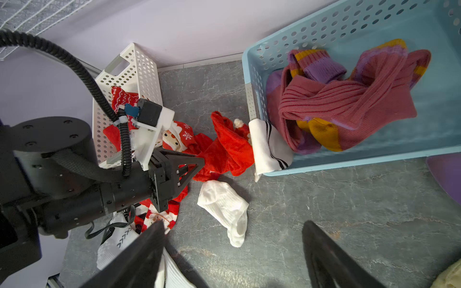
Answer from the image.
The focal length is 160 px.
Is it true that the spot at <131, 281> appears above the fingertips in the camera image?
Nope.
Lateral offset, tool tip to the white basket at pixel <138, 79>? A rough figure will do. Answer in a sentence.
My estimate is 24 centimetres to the left.
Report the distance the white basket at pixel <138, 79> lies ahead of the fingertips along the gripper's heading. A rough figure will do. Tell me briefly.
Roughly 37 centimetres.
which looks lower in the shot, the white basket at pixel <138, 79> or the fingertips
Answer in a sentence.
In the shot, the fingertips appear lower than the white basket at pixel <138, 79>.
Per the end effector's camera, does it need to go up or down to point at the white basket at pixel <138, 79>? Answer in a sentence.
Go up.
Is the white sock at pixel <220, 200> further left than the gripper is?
Yep
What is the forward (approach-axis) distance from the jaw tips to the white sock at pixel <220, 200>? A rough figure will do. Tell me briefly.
Approximately 17 centimetres.
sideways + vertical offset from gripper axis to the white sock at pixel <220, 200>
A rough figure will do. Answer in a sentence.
Shift 2 centimetres to the left and 15 centimetres down.
